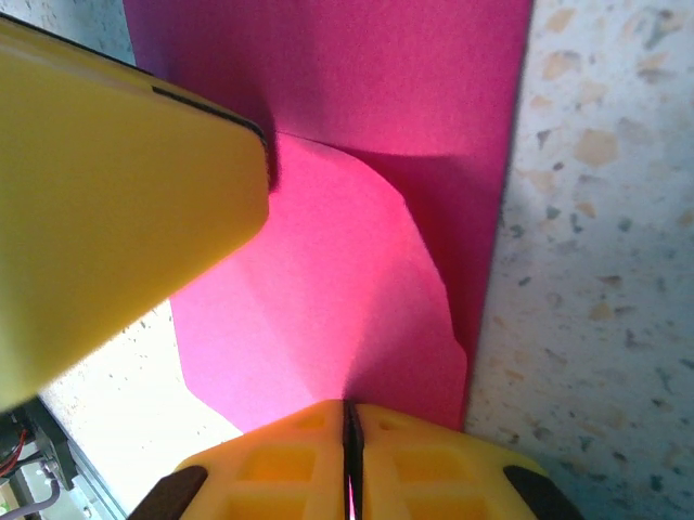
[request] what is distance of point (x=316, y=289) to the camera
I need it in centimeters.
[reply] 8.7
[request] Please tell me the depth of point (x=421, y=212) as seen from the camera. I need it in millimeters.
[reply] 66
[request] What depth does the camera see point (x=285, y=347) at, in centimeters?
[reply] 10.1
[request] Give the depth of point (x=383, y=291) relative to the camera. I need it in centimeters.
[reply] 7.6
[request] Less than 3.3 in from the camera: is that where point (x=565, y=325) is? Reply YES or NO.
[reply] YES
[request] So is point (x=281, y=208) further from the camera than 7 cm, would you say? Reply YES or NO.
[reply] YES
